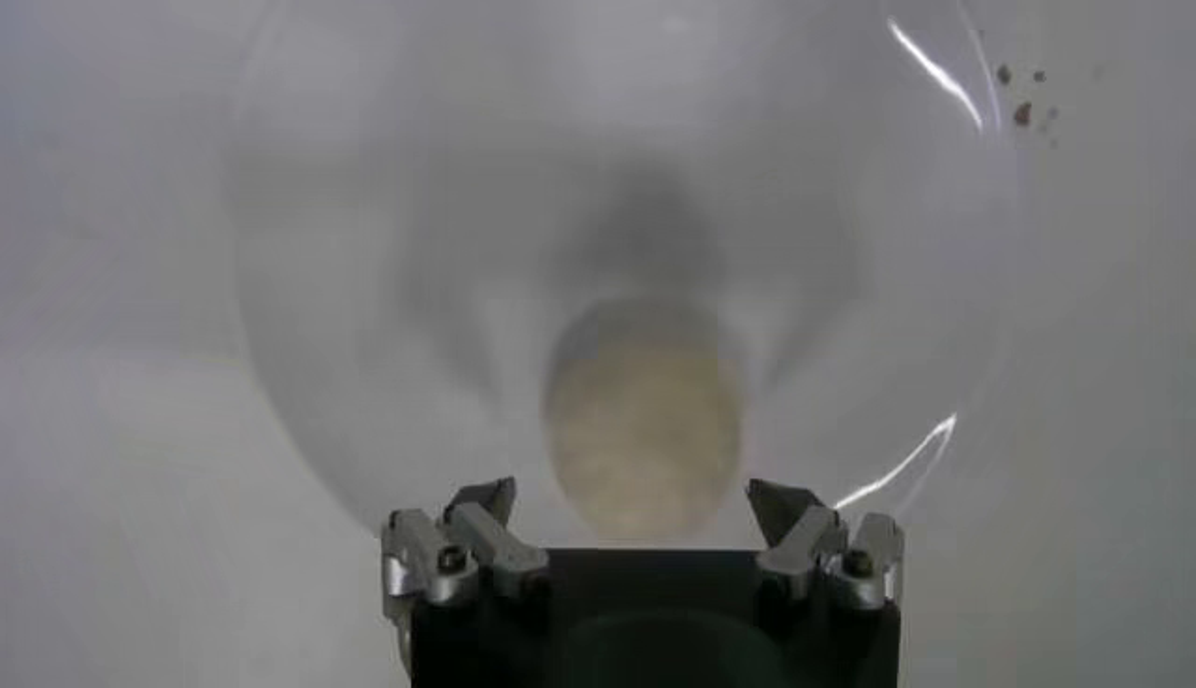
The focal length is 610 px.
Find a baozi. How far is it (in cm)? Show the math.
Position in the image: (641, 419)
Edges: (544, 419), (740, 419)
Size in pixels = 740 - 544 = 196 px
Physical size ≈ 8.8 cm
Distance = focal length × physical size / size in pixels = 610 × 8.8 / 196 = 27.4 cm
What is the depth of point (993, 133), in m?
0.270
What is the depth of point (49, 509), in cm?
24.8
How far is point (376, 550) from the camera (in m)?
0.266
